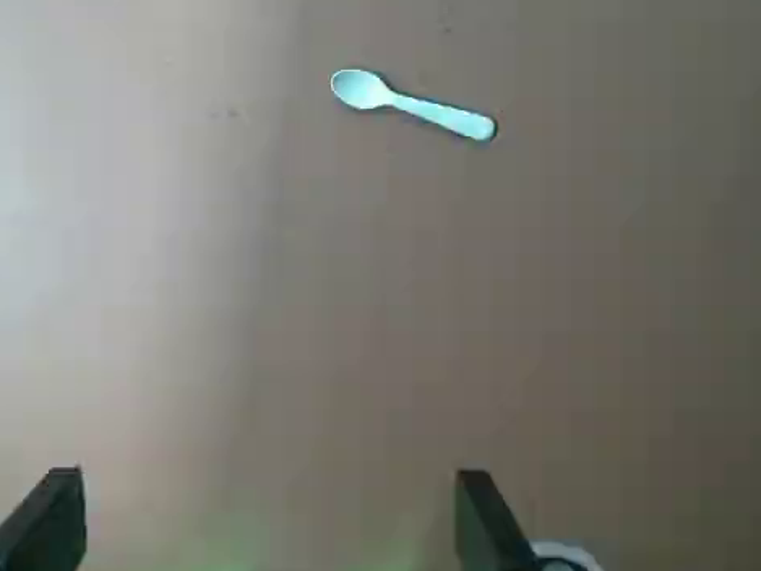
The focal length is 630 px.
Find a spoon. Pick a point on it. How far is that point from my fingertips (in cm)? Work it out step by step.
Where the fingertips would meet: pixel (276, 475), depth ≈ 15.6 cm
Spoon: pixel (361, 90), depth ≈ 58.0 cm
Forward = object depth - fingertip depth = 58.0 - 15.6 = 42.4 cm
Right of the fingertips ≈ 5.5 cm
Down from the fingertips ≈ -20.8 cm
Total distance = √(forward² + right² + down²) = √(42.4² + 5.5² + (-20.8)²) = 47.5 cm
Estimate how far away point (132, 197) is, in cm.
60.9
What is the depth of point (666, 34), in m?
0.56
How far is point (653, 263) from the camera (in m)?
0.61
